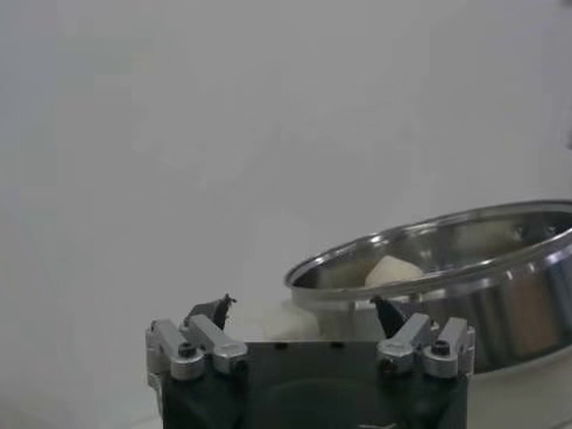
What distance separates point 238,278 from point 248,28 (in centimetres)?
44.2

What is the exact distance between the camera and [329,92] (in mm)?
693

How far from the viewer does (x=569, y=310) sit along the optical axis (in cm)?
26.3

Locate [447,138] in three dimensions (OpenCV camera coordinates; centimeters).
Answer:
(30.5, -14.3, 72.2)

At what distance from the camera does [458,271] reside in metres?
0.261

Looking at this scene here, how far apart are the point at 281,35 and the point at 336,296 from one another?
537 mm

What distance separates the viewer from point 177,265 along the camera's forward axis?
0.683 meters

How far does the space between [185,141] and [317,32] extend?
1.001 ft

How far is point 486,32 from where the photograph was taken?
71.4 centimetres

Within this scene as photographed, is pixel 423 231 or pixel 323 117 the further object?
pixel 323 117

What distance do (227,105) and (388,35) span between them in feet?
1.048

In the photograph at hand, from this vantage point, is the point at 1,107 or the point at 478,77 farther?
the point at 478,77

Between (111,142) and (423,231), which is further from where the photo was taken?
(111,142)

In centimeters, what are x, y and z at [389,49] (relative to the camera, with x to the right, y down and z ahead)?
(18.9, -30.0, 69.9)

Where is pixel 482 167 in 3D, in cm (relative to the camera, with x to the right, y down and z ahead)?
(37.6, -9.0, 73.3)

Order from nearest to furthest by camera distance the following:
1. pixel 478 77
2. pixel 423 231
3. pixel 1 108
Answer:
pixel 423 231, pixel 1 108, pixel 478 77

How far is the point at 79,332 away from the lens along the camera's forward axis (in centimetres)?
67.0

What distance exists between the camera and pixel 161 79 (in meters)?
0.658

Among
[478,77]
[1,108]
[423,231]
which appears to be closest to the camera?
[423,231]

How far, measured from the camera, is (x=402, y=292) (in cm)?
27.3

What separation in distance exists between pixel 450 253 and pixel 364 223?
0.246 m

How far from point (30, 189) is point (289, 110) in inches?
18.34

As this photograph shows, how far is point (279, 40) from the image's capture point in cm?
67.8
